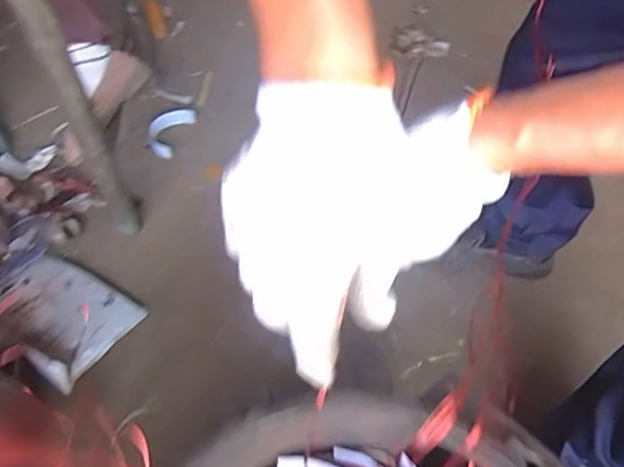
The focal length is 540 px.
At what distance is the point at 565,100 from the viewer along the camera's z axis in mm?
302

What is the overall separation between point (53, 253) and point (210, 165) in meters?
0.367

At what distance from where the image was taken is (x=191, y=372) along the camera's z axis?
896mm

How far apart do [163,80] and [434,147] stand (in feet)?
3.852

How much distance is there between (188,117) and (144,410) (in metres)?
0.700

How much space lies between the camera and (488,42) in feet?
5.254

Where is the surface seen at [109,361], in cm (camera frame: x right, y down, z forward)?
(-34.4, 21.8, 92.2)

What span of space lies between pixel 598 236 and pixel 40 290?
1.051 meters

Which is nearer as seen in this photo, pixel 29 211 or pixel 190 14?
pixel 29 211

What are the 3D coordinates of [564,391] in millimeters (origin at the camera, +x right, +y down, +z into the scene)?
(409, 257, 878)

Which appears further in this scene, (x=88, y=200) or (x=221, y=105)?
(x=221, y=105)

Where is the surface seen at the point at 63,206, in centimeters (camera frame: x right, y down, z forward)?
(-52.1, -5.8, 113.9)

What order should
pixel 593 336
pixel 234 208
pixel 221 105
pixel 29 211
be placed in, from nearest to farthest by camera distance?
1. pixel 234 208
2. pixel 593 336
3. pixel 29 211
4. pixel 221 105

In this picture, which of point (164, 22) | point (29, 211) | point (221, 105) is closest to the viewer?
point (29, 211)

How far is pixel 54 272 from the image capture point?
1.038 metres

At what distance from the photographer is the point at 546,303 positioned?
96.5 centimetres

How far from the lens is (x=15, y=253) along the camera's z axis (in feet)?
3.560

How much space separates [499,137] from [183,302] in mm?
800

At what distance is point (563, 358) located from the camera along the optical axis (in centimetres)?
91.2

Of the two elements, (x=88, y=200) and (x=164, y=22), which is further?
(x=164, y=22)

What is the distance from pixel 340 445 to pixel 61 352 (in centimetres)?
59.9

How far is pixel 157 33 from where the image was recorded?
145.9 centimetres

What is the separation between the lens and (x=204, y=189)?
116.0 cm
